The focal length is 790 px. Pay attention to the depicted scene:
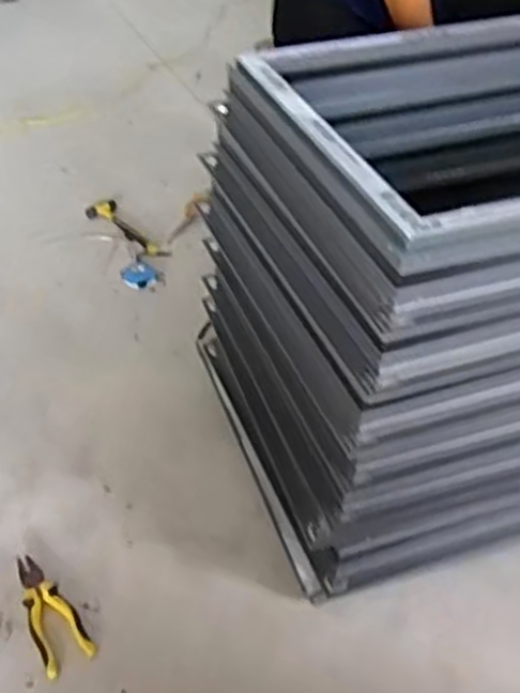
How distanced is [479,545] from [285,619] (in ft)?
1.046

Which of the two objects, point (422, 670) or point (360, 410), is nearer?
point (360, 410)

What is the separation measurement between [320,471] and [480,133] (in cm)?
64.0

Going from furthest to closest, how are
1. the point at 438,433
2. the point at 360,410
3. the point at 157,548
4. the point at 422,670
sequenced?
the point at 157,548 > the point at 422,670 > the point at 438,433 > the point at 360,410

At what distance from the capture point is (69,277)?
1744 millimetres

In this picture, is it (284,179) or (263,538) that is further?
(263,538)

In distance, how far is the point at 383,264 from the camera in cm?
73.1

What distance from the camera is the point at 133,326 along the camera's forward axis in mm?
1623

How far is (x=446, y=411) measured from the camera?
2.949 feet

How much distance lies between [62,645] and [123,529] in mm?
214

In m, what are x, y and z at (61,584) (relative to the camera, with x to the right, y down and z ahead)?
(-0.291, 0.346, 1.156)

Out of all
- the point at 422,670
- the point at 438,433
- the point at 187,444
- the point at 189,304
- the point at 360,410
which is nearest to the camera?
the point at 360,410

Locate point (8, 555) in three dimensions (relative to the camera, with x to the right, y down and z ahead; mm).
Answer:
(-380, 314, 1185)

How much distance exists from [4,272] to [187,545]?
837 mm

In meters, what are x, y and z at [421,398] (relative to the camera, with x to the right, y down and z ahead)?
(0.170, 0.054, 0.856)

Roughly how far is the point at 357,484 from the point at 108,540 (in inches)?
19.41

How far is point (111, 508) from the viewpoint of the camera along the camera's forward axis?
1281 millimetres

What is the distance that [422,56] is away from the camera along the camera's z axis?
1142mm

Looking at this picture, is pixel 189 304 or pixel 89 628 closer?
pixel 89 628

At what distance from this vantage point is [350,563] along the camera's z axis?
3.487ft

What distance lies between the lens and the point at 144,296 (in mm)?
1695

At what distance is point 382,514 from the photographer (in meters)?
1.018

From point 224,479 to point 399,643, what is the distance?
38.1cm
